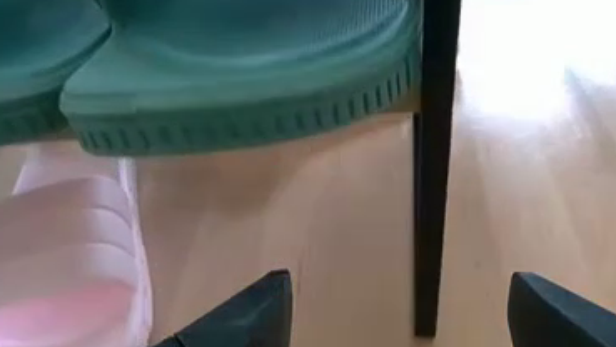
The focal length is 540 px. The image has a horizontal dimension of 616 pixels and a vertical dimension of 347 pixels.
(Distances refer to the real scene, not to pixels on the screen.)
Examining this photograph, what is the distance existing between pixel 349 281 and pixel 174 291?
0.347ft

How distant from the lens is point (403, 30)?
0.158 metres

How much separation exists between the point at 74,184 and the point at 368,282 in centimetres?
17.8

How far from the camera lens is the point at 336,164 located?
394mm

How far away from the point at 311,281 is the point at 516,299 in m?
0.219

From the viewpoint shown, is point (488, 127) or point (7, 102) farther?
point (488, 127)

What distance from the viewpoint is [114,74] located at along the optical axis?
0.509ft

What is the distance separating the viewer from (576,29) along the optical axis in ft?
1.610

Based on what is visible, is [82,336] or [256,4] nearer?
[256,4]

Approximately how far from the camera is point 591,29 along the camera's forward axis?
48.5cm

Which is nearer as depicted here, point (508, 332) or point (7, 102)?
point (7, 102)

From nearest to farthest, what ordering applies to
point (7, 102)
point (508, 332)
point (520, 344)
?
point (520, 344), point (7, 102), point (508, 332)

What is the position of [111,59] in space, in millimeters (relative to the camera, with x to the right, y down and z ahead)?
(-58, -34, 169)

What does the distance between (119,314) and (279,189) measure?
136 millimetres

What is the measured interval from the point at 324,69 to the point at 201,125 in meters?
0.036

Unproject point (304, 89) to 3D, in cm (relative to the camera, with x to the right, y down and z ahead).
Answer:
(0.0, -2.1, 13.8)

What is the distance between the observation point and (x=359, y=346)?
0.889 ft

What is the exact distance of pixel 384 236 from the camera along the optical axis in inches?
12.92

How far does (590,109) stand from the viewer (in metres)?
0.390

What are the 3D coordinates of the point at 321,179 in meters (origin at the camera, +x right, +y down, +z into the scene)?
(0.010, 0.005, 0.385)

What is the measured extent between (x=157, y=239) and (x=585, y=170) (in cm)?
28.6

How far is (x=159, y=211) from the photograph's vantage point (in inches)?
15.39

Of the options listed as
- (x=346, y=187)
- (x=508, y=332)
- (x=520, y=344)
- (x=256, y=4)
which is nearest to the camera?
(x=520, y=344)
